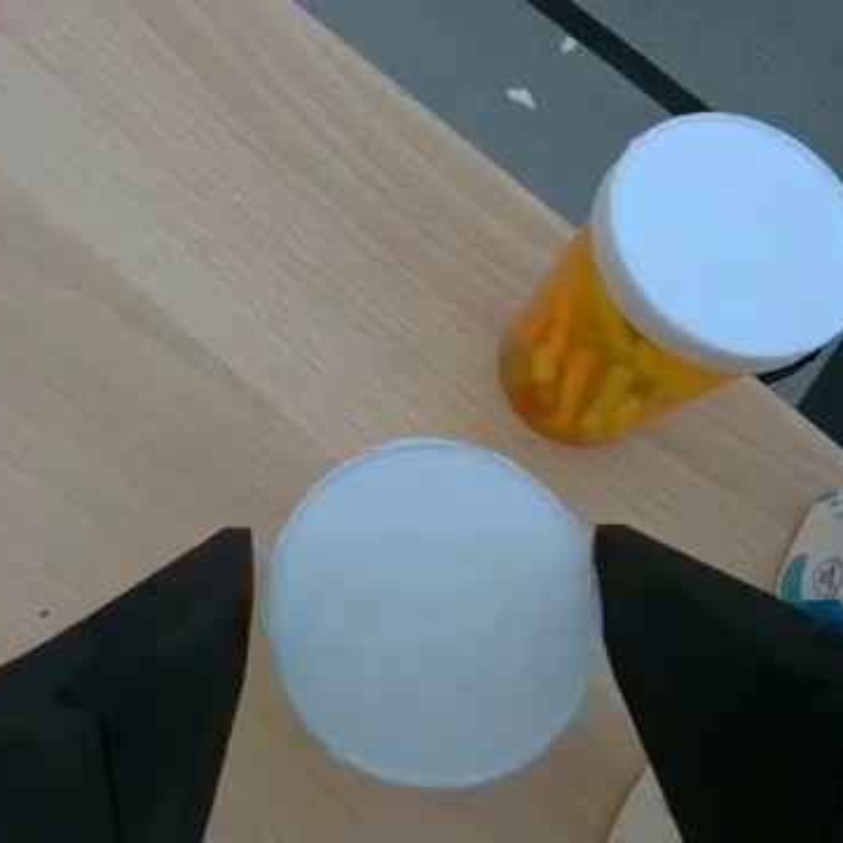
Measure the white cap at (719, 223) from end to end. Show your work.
Real size ≈ 4.4 cm
Endpoints: (668, 120), (788, 361)
Size in pixels = √((788 - 668)² + (361 - 120)²) = 269 px
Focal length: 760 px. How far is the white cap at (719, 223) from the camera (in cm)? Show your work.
Depth = focal length · real size / size in pixels = 760 · 4.4 / 269 = 12.4 cm
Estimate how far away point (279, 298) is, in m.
0.179
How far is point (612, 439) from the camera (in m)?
0.172
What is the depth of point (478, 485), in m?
0.101
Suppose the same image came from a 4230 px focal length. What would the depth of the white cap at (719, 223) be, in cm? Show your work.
Depth = focal length · real size / size in pixels = 4230 · 4.4 / 269 = 69.2 cm
